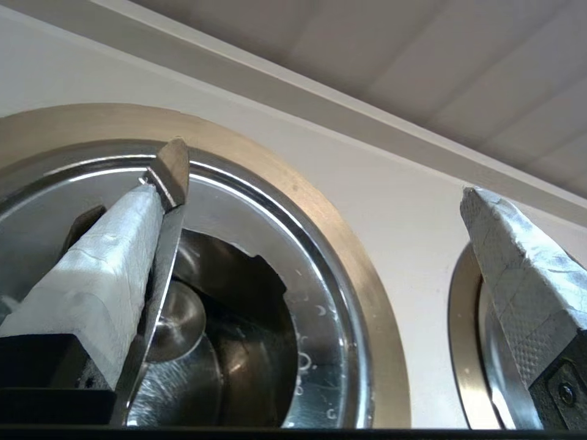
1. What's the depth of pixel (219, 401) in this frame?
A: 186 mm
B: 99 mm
A
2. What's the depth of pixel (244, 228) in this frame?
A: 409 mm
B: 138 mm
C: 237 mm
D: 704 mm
C
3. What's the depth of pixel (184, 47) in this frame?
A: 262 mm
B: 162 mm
A
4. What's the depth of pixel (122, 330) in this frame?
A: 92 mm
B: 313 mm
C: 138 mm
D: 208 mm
A
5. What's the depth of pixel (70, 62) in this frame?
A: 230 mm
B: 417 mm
A
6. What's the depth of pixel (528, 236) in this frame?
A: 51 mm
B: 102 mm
B
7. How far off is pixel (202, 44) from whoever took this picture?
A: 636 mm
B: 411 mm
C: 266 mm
C
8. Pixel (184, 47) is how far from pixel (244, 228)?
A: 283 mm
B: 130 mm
B
